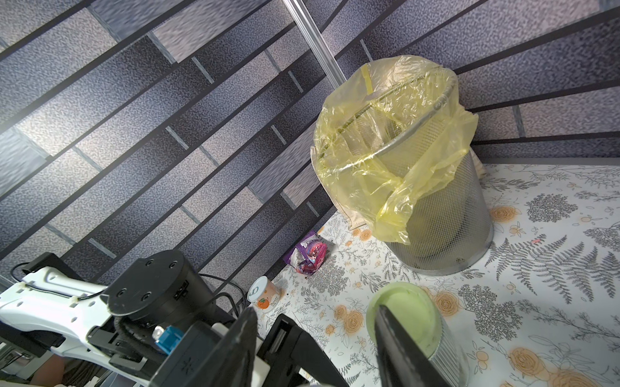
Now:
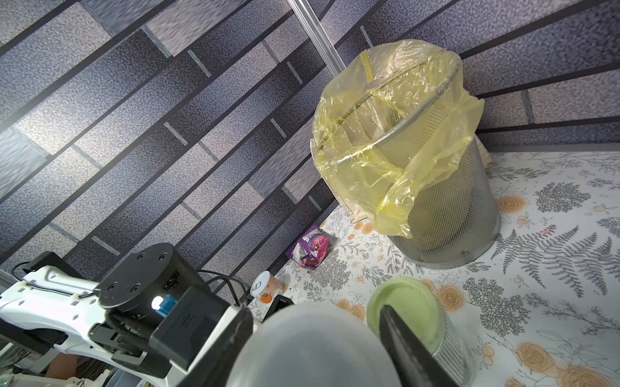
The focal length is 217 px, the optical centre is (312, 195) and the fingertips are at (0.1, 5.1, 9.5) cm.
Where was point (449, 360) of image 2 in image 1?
[445, 363]
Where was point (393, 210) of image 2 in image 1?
[392, 217]
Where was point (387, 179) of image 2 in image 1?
[387, 187]
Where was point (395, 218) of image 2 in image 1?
[394, 225]
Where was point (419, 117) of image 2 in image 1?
[417, 130]
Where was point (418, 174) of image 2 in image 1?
[416, 183]
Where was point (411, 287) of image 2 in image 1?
[409, 292]
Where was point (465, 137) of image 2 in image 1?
[461, 150]
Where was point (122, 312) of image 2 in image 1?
[132, 320]
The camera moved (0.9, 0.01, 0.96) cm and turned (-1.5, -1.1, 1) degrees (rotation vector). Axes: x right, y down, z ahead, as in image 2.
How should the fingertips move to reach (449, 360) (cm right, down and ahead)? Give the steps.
Same point in image 1: (445, 363)
Lens distortion: small
Corrected for the turn = (445, 363) rotated by (1.5, 1.1, -1) degrees = (451, 354)
Disparity in y = 354 - 360 = -6 px, too small to triangulate
Depth ≈ 21.9 cm
Right of the camera ≈ 13.7 cm
Down from the camera ≈ 15.6 cm
From the fingertips = (right, down, depth) - fingertips = (13.7, 15.6, 21.9) - (0.1, 5.1, 9.5) = (13.6, 10.5, 12.4) cm
If I closed now, would that point be between the fingertips? no
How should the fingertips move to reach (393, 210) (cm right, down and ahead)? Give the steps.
Same point in image 1: (392, 217)
Lens distortion: small
Corrected for the turn = (392, 217) rotated by (1.5, 1.1, -1) degrees = (397, 210)
Disparity in x = 397 - 393 = 4 px, too small to triangulate
Depth ≈ 27.0 cm
Right of the camera = (x - centre x) · depth / focal length = (393 - 312) · 27.0 / 217 = 10.1 cm
Down from the camera = (y - centre y) · depth / focal length = (210 - 195) · 27.0 / 217 = 1.9 cm
From the fingertips = (right, down, depth) - fingertips = (10.1, 1.9, 27.0) - (0.1, 5.1, 9.5) = (10.0, -3.2, 17.5) cm
If I closed now, would that point be between the fingertips? no
